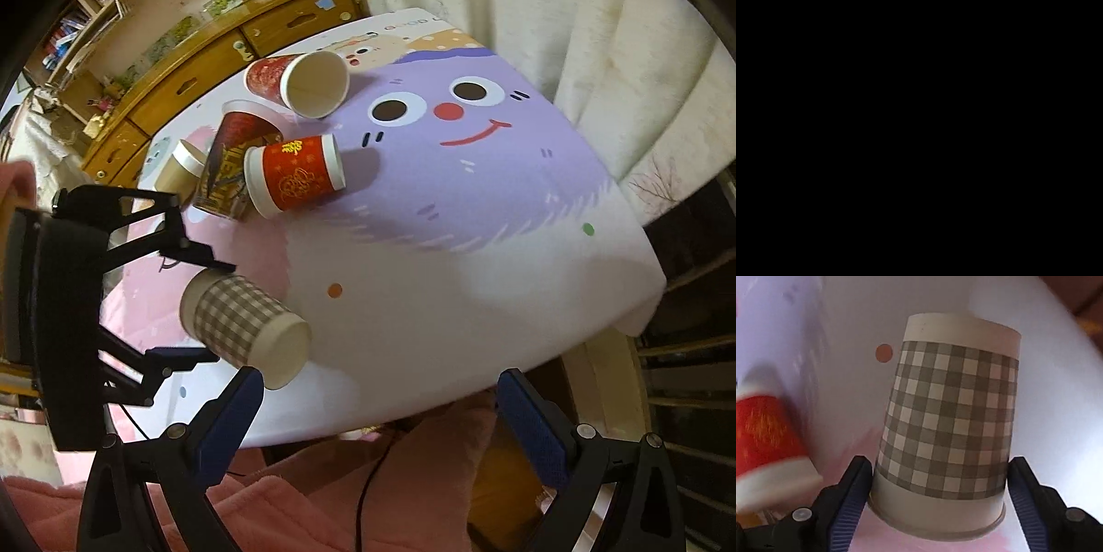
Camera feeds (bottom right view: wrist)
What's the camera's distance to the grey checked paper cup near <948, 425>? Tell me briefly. The camera is separated from the grey checked paper cup near <948, 425> by 9.2 cm.
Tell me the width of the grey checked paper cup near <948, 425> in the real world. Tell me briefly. The grey checked paper cup near <948, 425> is roughly 5.0 cm across.
